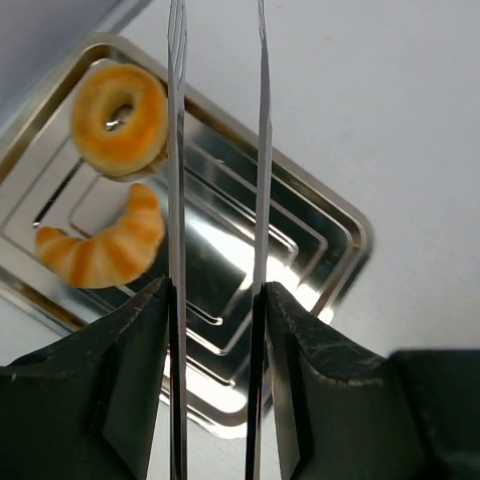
**Which horizontal direction in the frame leads the silver tray located at column 320, row 215 to the croissant?**
left

**Say the robot moves its gripper 40cm forward in the direction it's pointing. Would the fingertips end up past where they'd be level with the silver tray located at column 320, row 215? True or false?**
true

